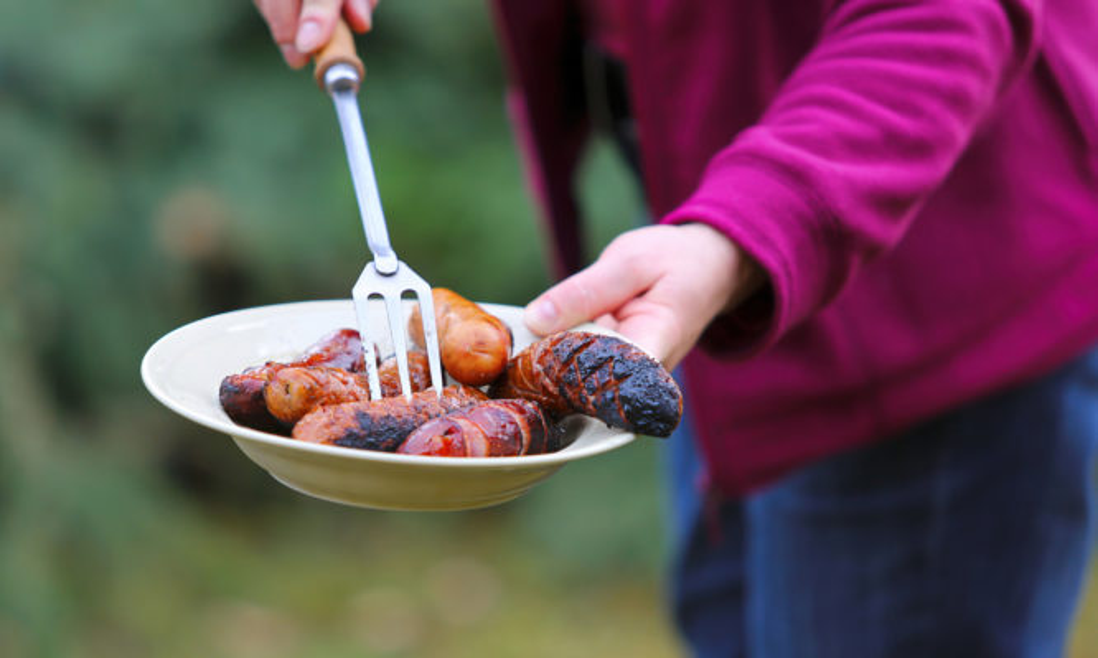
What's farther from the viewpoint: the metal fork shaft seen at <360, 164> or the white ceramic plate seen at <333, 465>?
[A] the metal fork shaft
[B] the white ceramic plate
A
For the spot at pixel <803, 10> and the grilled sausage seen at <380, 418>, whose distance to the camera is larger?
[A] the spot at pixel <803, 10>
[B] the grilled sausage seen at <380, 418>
A
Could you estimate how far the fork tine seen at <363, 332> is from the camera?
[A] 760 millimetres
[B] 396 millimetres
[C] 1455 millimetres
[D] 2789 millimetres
A
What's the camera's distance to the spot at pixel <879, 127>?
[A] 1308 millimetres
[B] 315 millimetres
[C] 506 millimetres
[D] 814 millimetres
D
